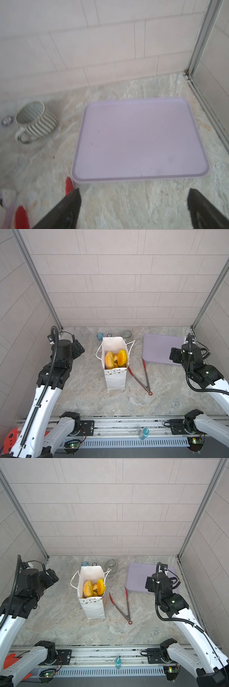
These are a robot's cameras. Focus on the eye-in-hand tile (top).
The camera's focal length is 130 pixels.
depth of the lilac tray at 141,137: 39.6 cm
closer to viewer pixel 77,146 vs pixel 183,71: Pixel 77,146
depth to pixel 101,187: 33.6 cm
